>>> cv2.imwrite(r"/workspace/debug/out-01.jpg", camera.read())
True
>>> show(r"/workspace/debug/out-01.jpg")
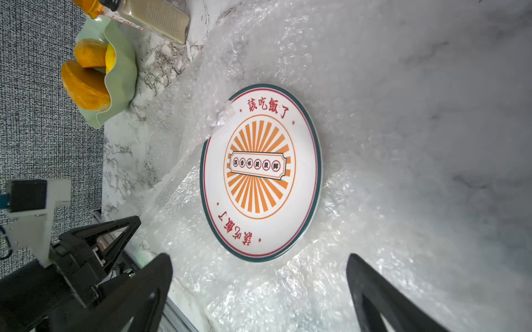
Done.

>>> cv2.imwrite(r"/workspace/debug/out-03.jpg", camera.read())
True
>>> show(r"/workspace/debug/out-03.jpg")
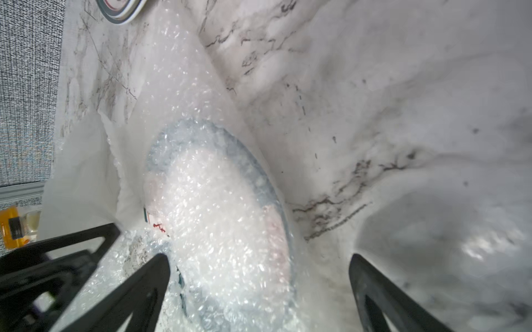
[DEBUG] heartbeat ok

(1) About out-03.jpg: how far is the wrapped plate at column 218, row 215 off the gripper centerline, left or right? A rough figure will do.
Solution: 33 mm left or so.
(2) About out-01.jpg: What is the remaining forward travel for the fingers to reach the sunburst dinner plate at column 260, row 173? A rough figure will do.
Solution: 131 mm along the approach axis.
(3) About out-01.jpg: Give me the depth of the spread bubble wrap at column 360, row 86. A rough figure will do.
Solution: 169 mm or so.
